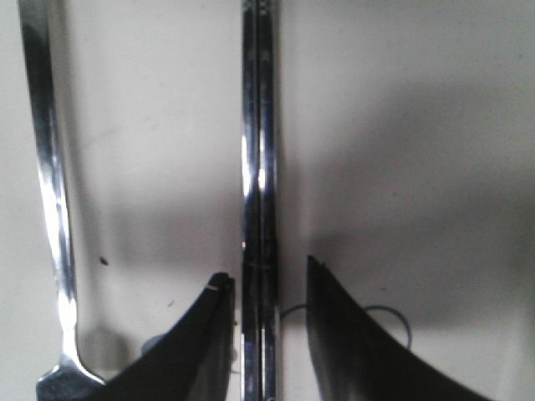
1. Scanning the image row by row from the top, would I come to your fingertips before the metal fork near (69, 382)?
Yes.
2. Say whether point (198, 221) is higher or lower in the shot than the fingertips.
Higher.
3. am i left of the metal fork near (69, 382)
No.
